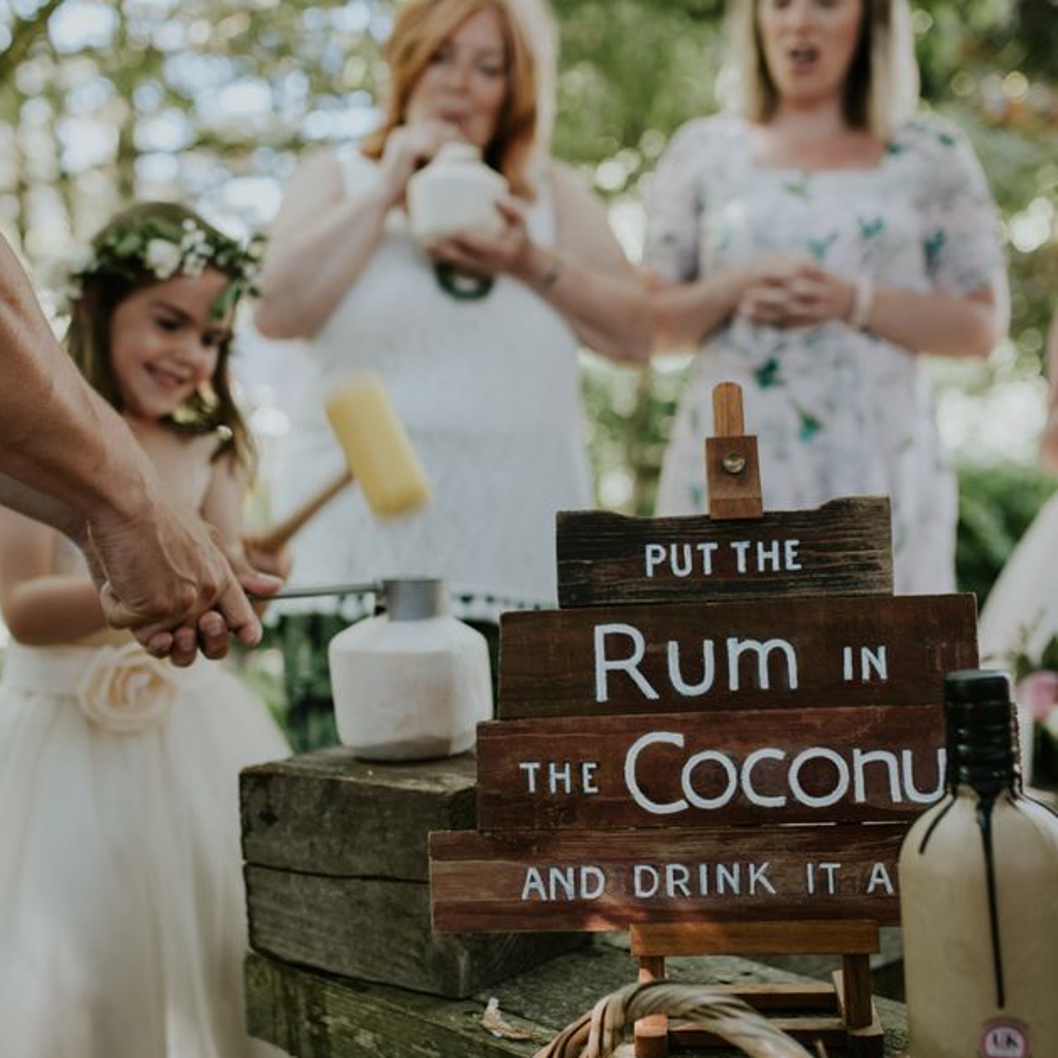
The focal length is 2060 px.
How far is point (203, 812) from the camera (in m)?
1.877
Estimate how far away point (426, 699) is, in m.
1.542
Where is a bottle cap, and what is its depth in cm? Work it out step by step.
Location: (979, 731)
Opposite edges: (972, 669), (989, 797)
Span in pixels = sqrt((989 - 972)^2 + (797 - 669)^2) = 129 px
True span: about 7.3 cm
Distance = focal length * true span / span in pixels = 2060 * 7.3 / 129 = 116.6 cm
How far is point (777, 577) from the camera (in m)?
1.364
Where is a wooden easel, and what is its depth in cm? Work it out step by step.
Location: (763, 939)
Opposite edges: (723, 382), (783, 1030)
Span in pixels = sqrt((783 - 723)^2 + (1030 - 382)^2) = 651 px
True span: about 43.1 cm
Distance = focal length * true span / span in pixels = 2060 * 43.1 / 651 = 136.4 cm
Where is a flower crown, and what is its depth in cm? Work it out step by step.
Location: (174, 257)
Opposite edges: (90, 252), (260, 262)
Span in pixels = sqrt((260 - 90)^2 + (262 - 252)^2) = 170 px
True span: about 16.2 cm
Distance = focal length * true span / span in pixels = 2060 * 16.2 / 170 = 196.3 cm
